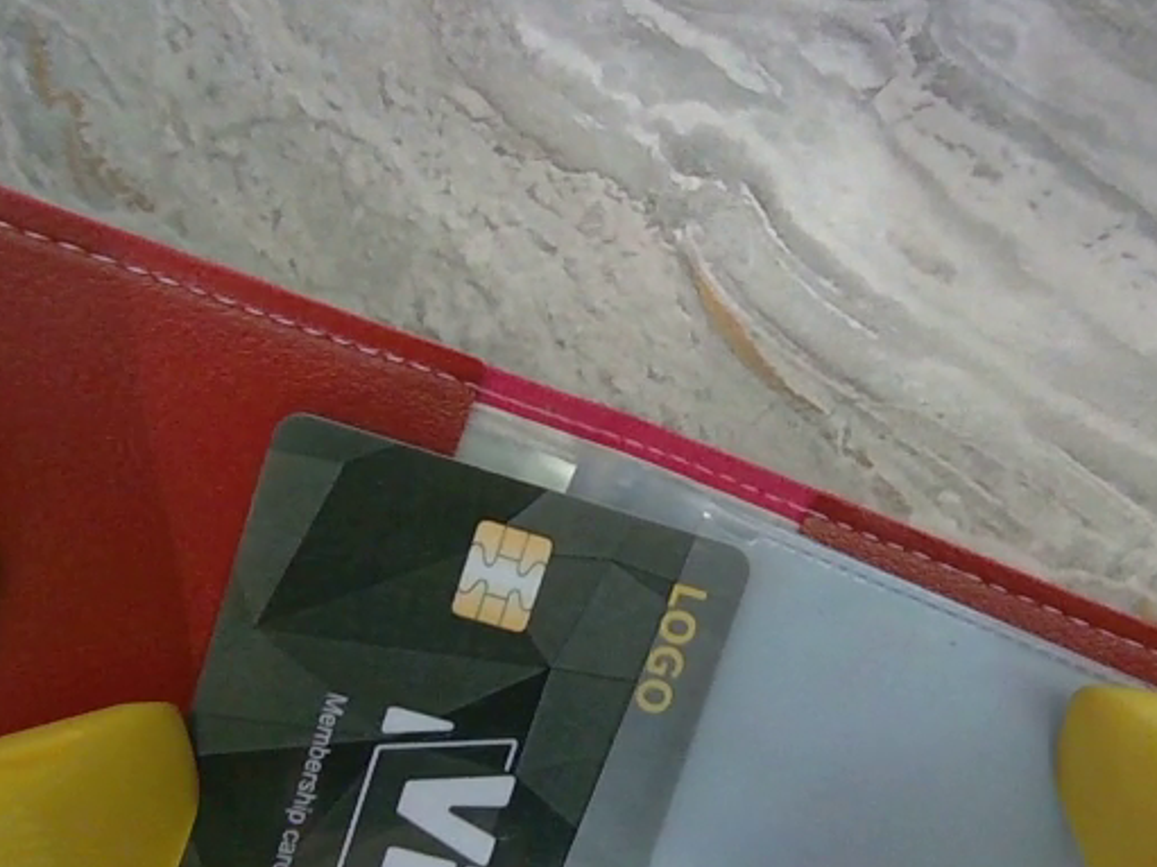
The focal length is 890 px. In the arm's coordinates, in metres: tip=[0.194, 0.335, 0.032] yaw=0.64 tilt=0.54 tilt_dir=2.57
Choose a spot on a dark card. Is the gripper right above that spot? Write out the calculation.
Dark card: pixel (456, 698)
Going straight down, the gripper lands at: (636, 723)
Gap right in the picture ≈ -0.018 m
Gap up in the picture ≈ 0.004 m
Picture right, in the arm's axes = (cos(yaw), sin(yaw)) = (cos(0.64), sin(0.64)) = (0.802, 0.597)
Picture up, in the arm's axes = (-sin(yaw), cos(yaw)) = (-0.597, 0.802)
Move = gap right * picture right + gap up * picture up = -0.018 * (0.802, 0.597) + 0.004 * (-0.597, 0.802) = (-0.017, -0.008) m
Goal = tip + move = (0.194, 0.335) + (-0.017, -0.008) = (0.177, 0.327) m
Length of the move = sqrt((-0.017)^2 + (-0.008)^2) = 0.019 m
Lined up (within 0.02 m)? 0.019 < 0.02, so yes
